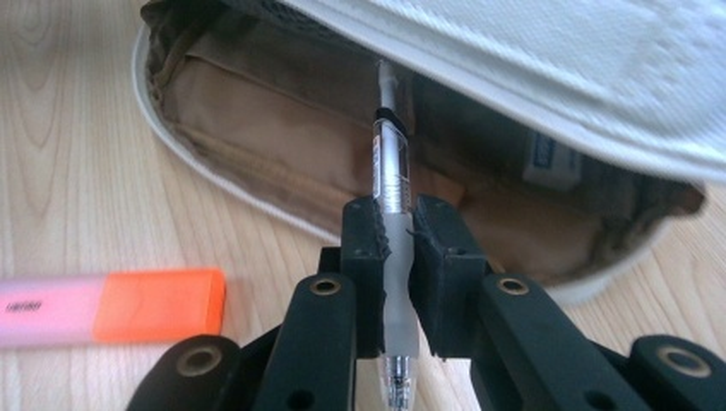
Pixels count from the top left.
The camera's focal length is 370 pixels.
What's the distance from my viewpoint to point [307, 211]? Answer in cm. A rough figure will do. About 15 centimetres.
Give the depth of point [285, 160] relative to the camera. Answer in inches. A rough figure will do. About 6 inches.
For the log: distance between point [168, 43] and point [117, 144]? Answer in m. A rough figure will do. About 0.06 metres.
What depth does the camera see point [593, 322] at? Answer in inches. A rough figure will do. About 5 inches.
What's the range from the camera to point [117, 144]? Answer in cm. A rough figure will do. About 17 centimetres.
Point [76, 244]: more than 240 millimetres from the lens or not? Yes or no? No.
